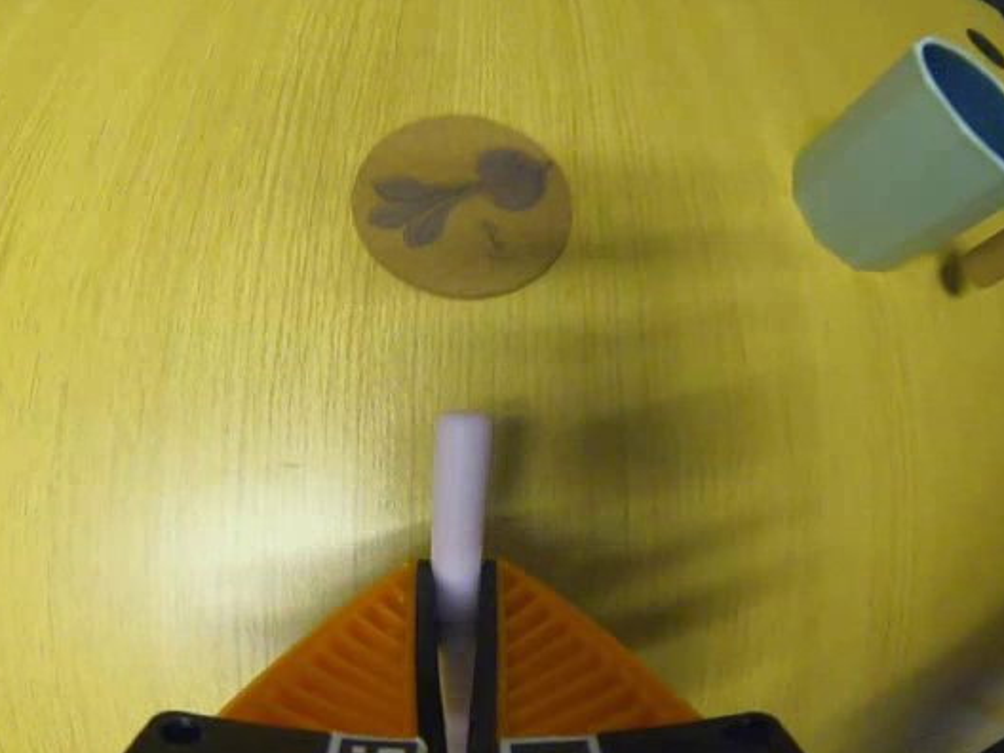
grip width for the brown flower-printed coaster: 8 cm.
pale green mug (x, y): column 913, row 166
